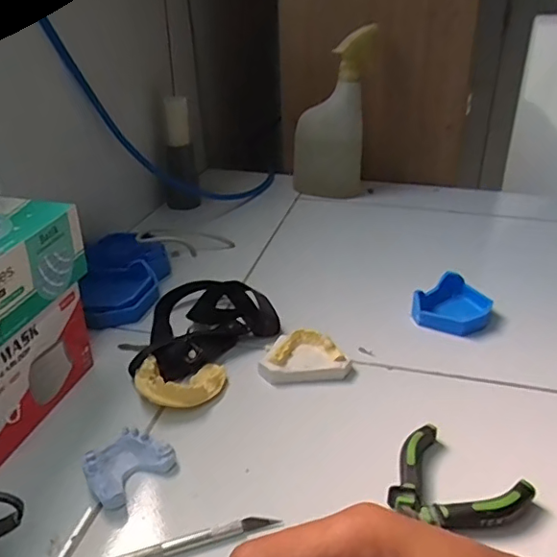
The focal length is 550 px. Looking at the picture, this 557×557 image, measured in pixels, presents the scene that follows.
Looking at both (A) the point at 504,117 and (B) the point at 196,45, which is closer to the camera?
(B) the point at 196,45

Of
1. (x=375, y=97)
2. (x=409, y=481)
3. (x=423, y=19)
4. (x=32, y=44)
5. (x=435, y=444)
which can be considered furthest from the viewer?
(x=375, y=97)

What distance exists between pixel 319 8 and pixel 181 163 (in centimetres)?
29.6

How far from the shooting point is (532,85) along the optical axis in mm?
1421

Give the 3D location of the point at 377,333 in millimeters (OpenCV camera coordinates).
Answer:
(169, 94, 941)

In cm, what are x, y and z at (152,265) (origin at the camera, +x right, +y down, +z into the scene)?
(-13.5, -1.4, 59.0)

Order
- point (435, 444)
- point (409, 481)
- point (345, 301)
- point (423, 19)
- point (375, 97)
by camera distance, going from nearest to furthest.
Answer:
point (409, 481) → point (435, 444) → point (423, 19) → point (375, 97) → point (345, 301)

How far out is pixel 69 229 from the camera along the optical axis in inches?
16.63

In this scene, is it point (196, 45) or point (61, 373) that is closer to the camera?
point (61, 373)

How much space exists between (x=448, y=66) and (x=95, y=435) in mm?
655

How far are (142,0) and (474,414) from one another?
25.72 inches

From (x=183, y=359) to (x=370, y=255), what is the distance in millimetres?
484

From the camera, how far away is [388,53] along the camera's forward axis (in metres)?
0.797

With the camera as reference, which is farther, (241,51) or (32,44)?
(241,51)

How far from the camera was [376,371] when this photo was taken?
1.572 ft

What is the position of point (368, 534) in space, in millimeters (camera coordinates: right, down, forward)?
(33, 94, 204)

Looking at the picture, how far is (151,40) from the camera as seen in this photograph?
0.749m

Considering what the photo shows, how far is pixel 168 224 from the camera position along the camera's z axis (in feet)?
2.640

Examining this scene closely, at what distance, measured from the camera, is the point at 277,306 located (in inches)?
36.44

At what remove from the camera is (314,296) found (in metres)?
0.927

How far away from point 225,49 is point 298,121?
6.35 inches

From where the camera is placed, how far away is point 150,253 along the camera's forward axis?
597mm

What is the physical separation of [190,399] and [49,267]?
144 mm
